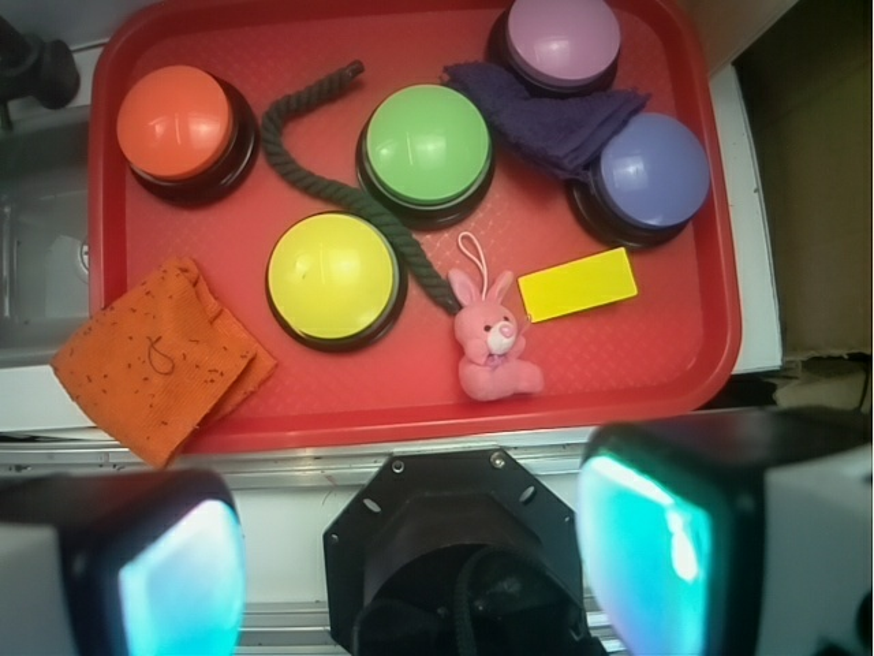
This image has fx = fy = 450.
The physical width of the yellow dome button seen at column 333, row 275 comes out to three inches.
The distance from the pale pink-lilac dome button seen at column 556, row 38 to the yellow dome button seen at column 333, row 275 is eight inches.
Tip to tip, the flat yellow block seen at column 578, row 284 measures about three inches.
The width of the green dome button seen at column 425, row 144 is three inches.
